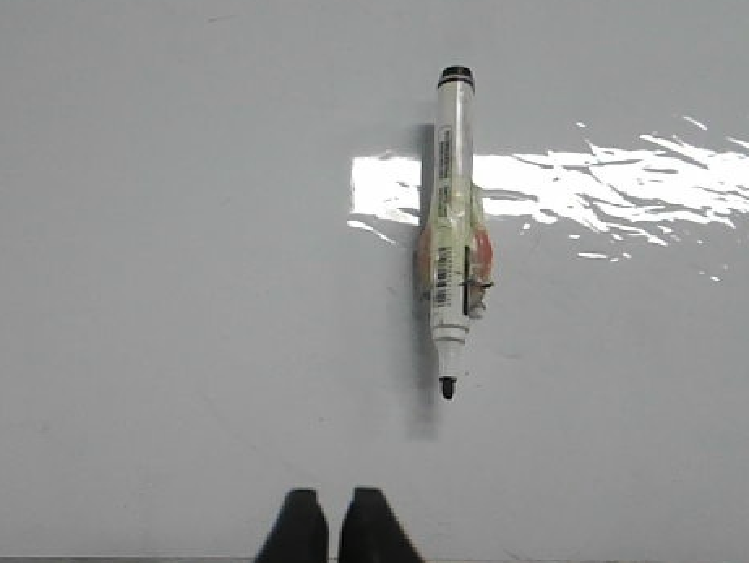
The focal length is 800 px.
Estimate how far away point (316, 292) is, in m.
0.320
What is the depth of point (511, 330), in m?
0.320
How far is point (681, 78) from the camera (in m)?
0.362
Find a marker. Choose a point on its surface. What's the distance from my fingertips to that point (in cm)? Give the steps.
Where the fingertips would meet: at (332, 546), depth ≈ 11.6 cm
Marker: at (454, 253), depth ≈ 29.9 cm
Ahead = object depth − fingertip depth = 29.9 − 11.6 = 18.3 cm
Right of the fingertips ≈ 4.5 cm
Down from the fingertips ≈ -5.8 cm
Total distance = √(ahead² + right² + down²) = √(18.3² + 4.5² + (-5.8)²) = 19.7 cm
